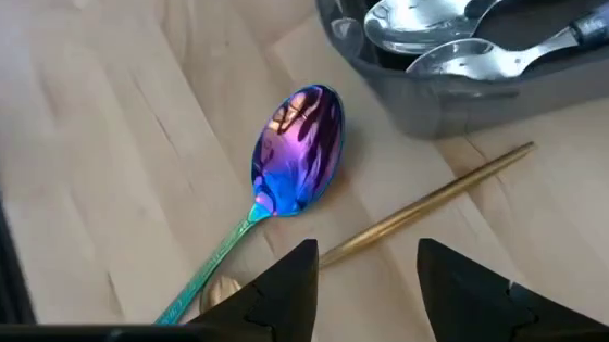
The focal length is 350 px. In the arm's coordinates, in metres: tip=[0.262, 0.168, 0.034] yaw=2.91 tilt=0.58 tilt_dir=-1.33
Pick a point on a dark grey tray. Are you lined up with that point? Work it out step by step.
Dark grey tray: at (440, 106)
Spot straight below the gripper: (395, 248)
Gap right in the image: about 0.021 m
Gap up in the image: about 0.058 m
Image right, in the arm's axes = (cos(yaw), sin(yaw)) = (cos(2.91), sin(2.91)) = (-0.973, 0.230)
Image up, in the arm's axes = (-sin(yaw), cos(yaw)) = (-0.230, -0.973)
Move = gap right * image right + gap up * image up = 0.021 * (-0.973, 0.230) + 0.058 * (-0.230, -0.973) = (-0.034, -0.052) m
Goal = tip + move = (0.262, 0.168) + (-0.034, -0.052) = (0.228, 0.116) m
Distance to move = sqrt((-0.034)^2 + (-0.052)^2) = 0.062 m
Lined up (within 0.02 m)? 0.062 >= 0.02, so no
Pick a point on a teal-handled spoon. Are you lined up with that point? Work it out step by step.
Teal-handled spoon: at (297, 150)
Spot straight below the gripper: (395, 248)
Gap right in the image: about -0.038 m
Gap up in the image: about 0.041 m
Image right, in the arm's axes = (cos(yaw), sin(yaw)) = (cos(2.91), sin(2.91)) = (-0.973, 0.230)
Image up, in the arm's axes = (-sin(yaw), cos(yaw)) = (-0.230, -0.973)
Move = gap right * image right + gap up * image up = -0.038 * (-0.973, 0.230) + 0.041 * (-0.230, -0.973) = (0.028, -0.049) m
Goal = tip + move = (0.262, 0.168) + (0.028, -0.049) = (0.290, 0.119) m
Distance to move = sqrt(0.028^2 + (-0.049)^2) = 0.056 m
Lined up (within 0.02 m)? 0.056 >= 0.02, so no
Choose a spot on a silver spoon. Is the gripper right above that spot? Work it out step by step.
Silver spoon: at (471, 58)
Spot straight below the gripper: (395, 248)
Gap right in the image: about 0.034 m
Gap up in the image: about 0.078 m
Image right, in the arm's axes = (cos(yaw), sin(yaw)) = (cos(2.91), sin(2.91)) = (-0.973, 0.230)
Image up, in the arm's axes = (-sin(yaw), cos(yaw)) = (-0.230, -0.973)
Move = gap right * image right + gap up * image up = 0.034 * (-0.973, 0.230) + 0.078 * (-0.230, -0.973) = (-0.051, -0.068) m
Goal = tip + move = (0.262, 0.168) + (-0.051, -0.068) = (0.211, 0.100) m
Distance to move = sqrt((-0.051)^2 + (-0.068)^2) = 0.085 m
Lined up (within 0.02 m)? 0.085 >= 0.02, so no
